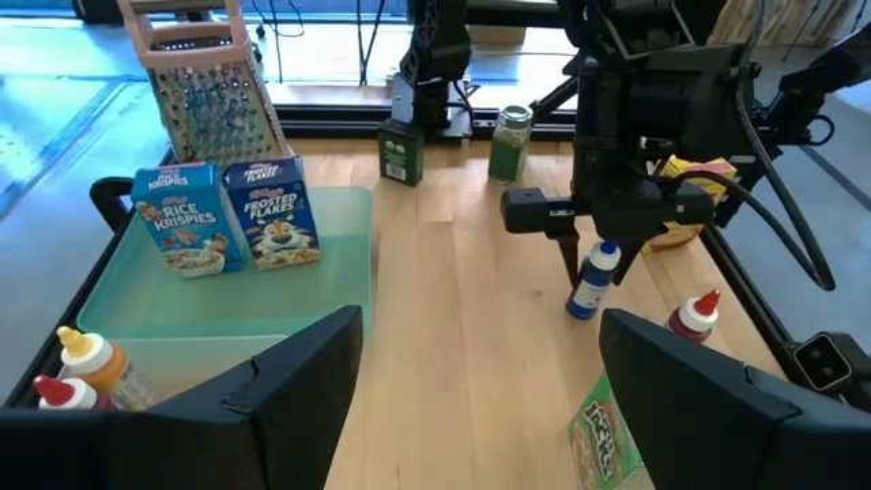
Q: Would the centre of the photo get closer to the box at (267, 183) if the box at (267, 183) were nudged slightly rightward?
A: Yes.
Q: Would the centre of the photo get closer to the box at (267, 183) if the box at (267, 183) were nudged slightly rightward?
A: Yes.
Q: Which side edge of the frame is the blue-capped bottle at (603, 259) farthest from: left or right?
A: Left.
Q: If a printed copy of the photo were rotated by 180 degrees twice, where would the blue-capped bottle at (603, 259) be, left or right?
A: Right.
